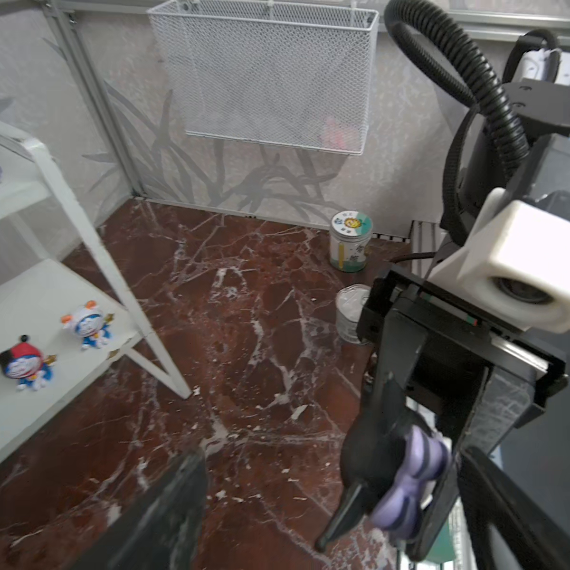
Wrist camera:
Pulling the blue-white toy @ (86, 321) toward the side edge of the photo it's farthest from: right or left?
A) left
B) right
B
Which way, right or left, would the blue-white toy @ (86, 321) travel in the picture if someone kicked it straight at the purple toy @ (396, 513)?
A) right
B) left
A
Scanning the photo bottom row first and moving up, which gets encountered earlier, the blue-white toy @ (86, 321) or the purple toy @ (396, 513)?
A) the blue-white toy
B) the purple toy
B
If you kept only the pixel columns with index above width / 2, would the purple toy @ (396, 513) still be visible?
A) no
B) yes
B
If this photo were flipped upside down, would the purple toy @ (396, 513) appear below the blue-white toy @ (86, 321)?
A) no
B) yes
A
